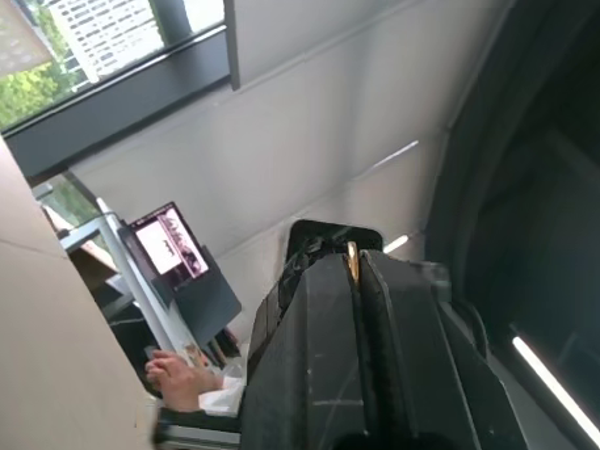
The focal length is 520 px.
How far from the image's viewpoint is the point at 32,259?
0.48m

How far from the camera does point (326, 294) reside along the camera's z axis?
7.9 centimetres

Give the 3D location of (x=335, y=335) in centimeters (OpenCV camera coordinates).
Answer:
(0.5, 1.5, 6.9)

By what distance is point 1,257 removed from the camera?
40.5cm

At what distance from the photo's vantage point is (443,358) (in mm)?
65

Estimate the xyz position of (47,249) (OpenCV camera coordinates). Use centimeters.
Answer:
(-27.1, 2.7, 55.6)

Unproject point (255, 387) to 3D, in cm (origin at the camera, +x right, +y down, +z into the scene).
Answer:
(-0.6, 2.2, 6.8)

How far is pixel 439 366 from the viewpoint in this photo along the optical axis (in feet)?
0.21

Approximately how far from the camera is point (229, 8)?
129.8cm

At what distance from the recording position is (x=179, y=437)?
6.06 inches

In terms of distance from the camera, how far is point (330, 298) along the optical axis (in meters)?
0.08

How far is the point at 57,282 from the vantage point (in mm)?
525
